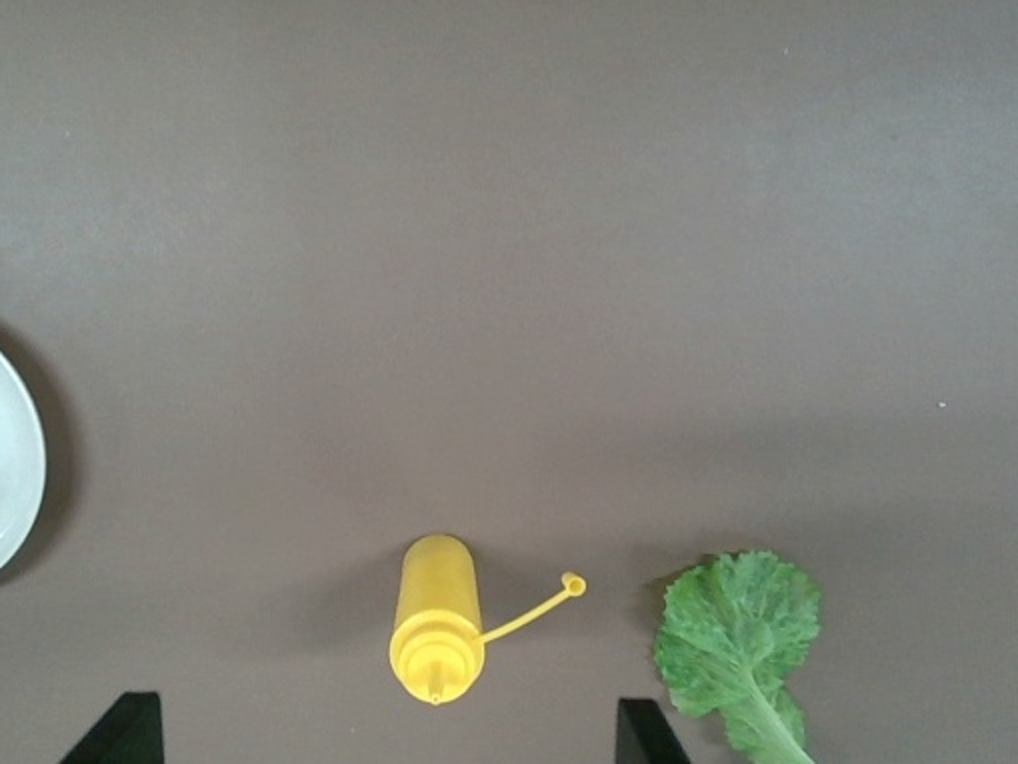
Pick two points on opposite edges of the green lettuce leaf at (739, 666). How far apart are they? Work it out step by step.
Physical span ≈ 14.0 cm
Edges: (732, 557), (746, 755)
Apparent span = √((746 - 732)² + (755 - 557)²) = 198 px
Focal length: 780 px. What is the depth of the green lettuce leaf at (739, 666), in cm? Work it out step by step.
Distance = focal length × physical span / apparent span = 780 × 14.0 / 198 = 55.2 cm
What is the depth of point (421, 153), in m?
0.47
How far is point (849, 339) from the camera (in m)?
0.50
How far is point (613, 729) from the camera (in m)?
0.54
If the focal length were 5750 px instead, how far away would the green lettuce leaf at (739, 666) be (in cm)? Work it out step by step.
Distance = focal length × physical span / apparent span = 5750 × 14.0 / 198 = 406.6 cm
